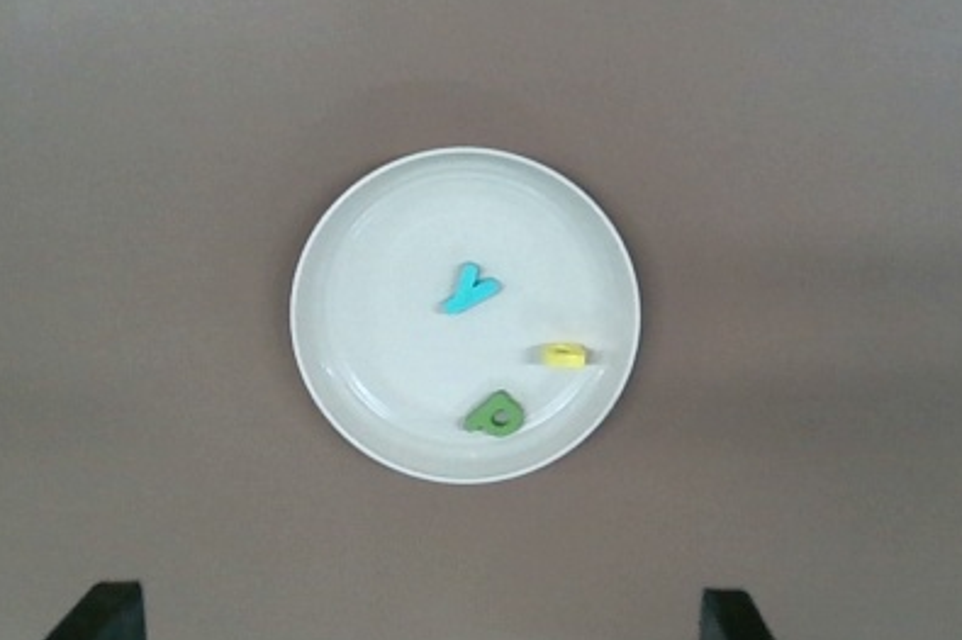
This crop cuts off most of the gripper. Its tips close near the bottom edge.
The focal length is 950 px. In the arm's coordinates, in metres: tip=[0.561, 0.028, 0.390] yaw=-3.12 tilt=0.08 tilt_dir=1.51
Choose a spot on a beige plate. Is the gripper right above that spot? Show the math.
Beige plate: at (378, 264)
Going straight down, the gripper lands at: (471, 239)
Gap right in the picture: about -0.054 m
Gap up in the picture: about -0.014 m
Picture right, in the arm's axes = (cos(yaw), sin(yaw)) = (cos(-3.12), sin(-3.12)) = (-1.000, -0.022)
Picture up, in the arm's axes = (-sin(yaw), cos(yaw)) = (0.022, -1.000)
Move = gap right * picture right + gap up * picture up = -0.054 * (-1.000, -0.022) + (-0.014) * (0.022, -1.000) = (0.054, 0.015) m
New position = tip + move = (0.561, 0.028) + (0.054, 0.015) = (0.615, 0.043) m
Length of the move = sqrt(0.054^2 + 0.015^2) = 0.056 m
Lined up (within 0.02 m)? 0.056 >= 0.02, so no
